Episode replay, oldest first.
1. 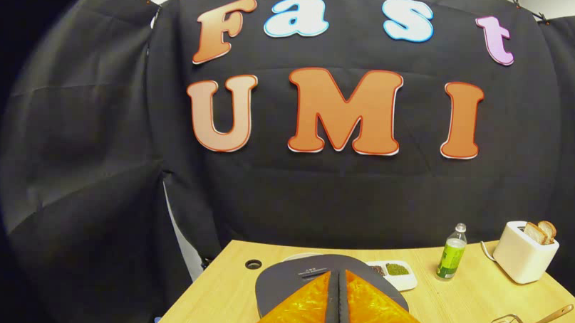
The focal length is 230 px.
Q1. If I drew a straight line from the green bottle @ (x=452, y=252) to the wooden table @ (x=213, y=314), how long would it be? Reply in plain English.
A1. The wooden table @ (x=213, y=314) lies at a distance from the green bottle @ (x=452, y=252) of about 64.5 centimetres.

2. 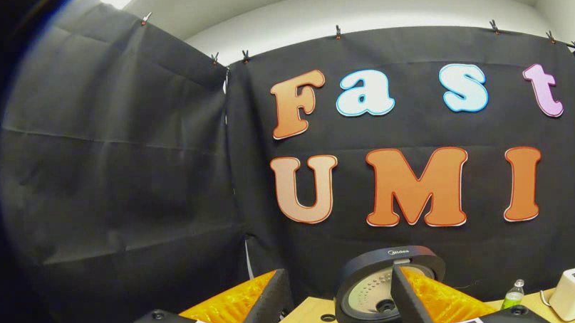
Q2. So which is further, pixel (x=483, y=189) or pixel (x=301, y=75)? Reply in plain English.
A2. Out of pixel (x=483, y=189) and pixel (x=301, y=75), the one further from the camera is pixel (x=301, y=75).

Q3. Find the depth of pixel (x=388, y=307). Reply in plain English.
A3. Pixel (x=388, y=307) appears at a camera distance of 34.6 centimetres.

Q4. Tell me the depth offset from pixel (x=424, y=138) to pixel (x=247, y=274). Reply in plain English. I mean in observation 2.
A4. Depth-wise, pixel (x=247, y=274) exceeds pixel (x=424, y=138) by 37.6 centimetres.

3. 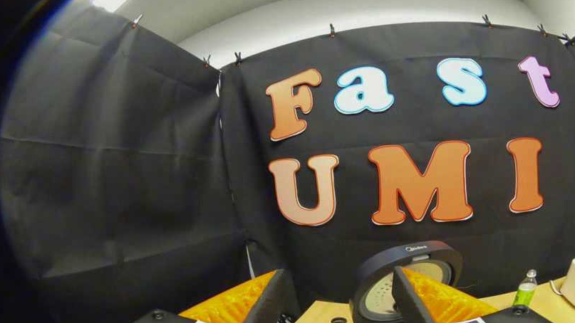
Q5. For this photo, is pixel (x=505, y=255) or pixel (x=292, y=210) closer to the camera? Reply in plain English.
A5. Weighing pixel (x=505, y=255) against pixel (x=292, y=210) for camera distance, the nearer is pixel (x=505, y=255).

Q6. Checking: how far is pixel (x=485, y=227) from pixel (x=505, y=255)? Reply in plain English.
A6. Taking depth into account, pixel (x=485, y=227) and pixel (x=505, y=255) are 17.1 centimetres apart.

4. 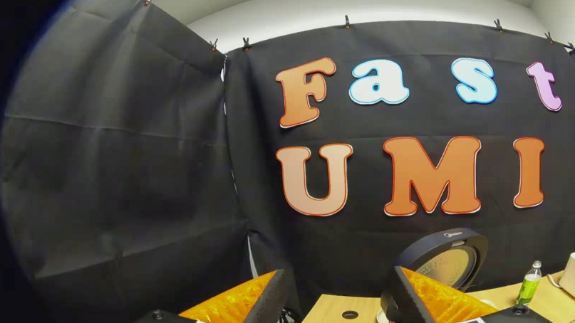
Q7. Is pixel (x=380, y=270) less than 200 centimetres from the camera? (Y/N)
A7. Y

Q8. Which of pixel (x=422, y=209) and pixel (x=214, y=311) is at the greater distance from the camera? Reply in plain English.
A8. As for pixel (x=422, y=209) and pixel (x=214, y=311), the farther away is pixel (x=422, y=209).

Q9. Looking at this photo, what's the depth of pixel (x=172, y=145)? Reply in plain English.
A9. The distance between the camera and pixel (x=172, y=145) comes out to 75.8 centimetres.

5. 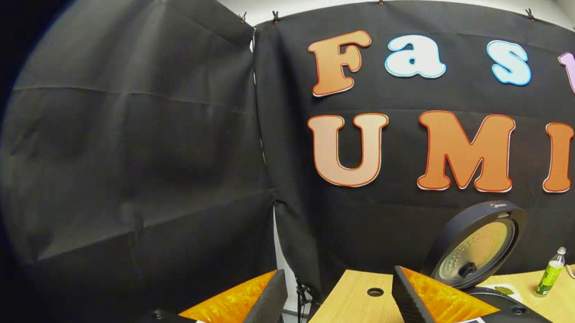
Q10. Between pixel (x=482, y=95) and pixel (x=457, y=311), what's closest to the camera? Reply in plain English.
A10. Looking at pixel (x=482, y=95) and pixel (x=457, y=311), what sits nearer the lens is pixel (x=457, y=311).

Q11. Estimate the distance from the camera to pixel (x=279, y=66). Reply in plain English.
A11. The range from the camera to pixel (x=279, y=66) is 102.3 centimetres.

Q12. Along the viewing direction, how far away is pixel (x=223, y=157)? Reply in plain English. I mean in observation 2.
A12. The distance between the camera and pixel (x=223, y=157) comes out to 113.2 centimetres.

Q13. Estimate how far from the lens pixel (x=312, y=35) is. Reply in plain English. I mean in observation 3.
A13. Pixel (x=312, y=35) has a depth from the camera of 98.3 centimetres.

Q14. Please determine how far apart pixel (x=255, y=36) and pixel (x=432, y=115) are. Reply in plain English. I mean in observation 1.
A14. The vector from pixel (x=255, y=36) to pixel (x=432, y=115) has a length of 69.1 centimetres.

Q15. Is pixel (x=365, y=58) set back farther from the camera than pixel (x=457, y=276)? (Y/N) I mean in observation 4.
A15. Y

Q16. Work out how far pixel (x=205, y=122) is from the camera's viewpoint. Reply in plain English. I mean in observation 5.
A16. Pixel (x=205, y=122) has a depth from the camera of 76.6 centimetres.

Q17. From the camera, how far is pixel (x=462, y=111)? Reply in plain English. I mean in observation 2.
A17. The distance between the lens and pixel (x=462, y=111) is 61.3 centimetres.

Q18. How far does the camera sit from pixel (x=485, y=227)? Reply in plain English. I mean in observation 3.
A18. In camera coordinates, pixel (x=485, y=227) has a depth of 52.4 centimetres.

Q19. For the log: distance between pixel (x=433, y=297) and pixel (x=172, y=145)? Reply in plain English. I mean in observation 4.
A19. Taking depth into account, pixel (x=433, y=297) and pixel (x=172, y=145) are 85.3 centimetres apart.

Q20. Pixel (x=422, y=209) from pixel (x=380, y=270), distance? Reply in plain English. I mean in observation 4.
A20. Pixel (x=422, y=209) and pixel (x=380, y=270) are 32.3 centimetres apart.

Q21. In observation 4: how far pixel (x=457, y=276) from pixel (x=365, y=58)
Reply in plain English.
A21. The 3D distance between pixel (x=457, y=276) and pixel (x=365, y=58) comes to 91.3 centimetres.

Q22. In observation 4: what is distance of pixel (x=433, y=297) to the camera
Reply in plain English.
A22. Seen from the camera, pixel (x=433, y=297) lies at a depth of 8.2 centimetres.

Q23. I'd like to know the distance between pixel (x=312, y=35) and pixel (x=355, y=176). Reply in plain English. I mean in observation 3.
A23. Pixel (x=312, y=35) and pixel (x=355, y=176) sit about 82.5 centimetres from each other.

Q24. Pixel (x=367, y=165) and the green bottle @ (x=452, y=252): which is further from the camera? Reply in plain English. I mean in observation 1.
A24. Of pixel (x=367, y=165) and the green bottle @ (x=452, y=252), the more distant from the viewpoint is pixel (x=367, y=165).

